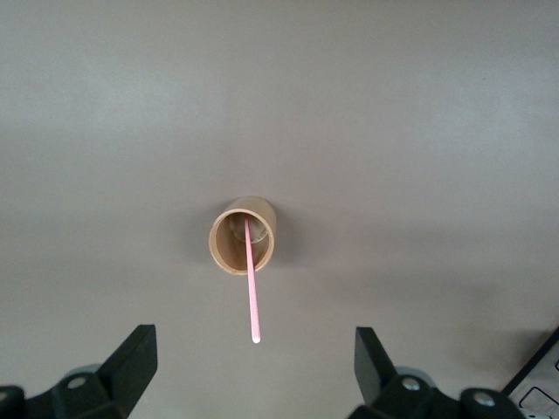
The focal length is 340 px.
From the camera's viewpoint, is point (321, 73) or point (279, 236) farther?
point (279, 236)

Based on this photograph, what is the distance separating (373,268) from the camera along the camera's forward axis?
537mm

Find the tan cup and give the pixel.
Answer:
(242,236)

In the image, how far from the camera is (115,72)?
487 mm

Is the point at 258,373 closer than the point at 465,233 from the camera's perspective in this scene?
No

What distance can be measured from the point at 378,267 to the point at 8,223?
593mm

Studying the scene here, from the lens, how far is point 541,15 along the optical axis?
0.465 meters

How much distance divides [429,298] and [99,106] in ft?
1.945

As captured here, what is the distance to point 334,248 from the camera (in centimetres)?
53.2

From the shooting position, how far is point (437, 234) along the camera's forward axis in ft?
1.723

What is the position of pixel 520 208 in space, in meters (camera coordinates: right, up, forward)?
(0.367, 0.004, 0.515)

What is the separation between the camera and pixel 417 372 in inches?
21.98

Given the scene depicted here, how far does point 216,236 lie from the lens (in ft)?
1.359

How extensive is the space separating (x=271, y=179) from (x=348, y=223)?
0.451 feet

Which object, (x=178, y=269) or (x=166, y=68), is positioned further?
(x=178, y=269)

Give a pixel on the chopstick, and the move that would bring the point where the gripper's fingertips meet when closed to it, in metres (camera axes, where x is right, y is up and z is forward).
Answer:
(251, 292), offset (-0.022, -0.030, 0.207)

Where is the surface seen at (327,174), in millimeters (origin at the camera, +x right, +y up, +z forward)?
(70, 55, 510)

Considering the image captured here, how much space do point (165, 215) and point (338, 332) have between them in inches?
13.33

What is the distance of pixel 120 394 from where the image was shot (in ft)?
0.386
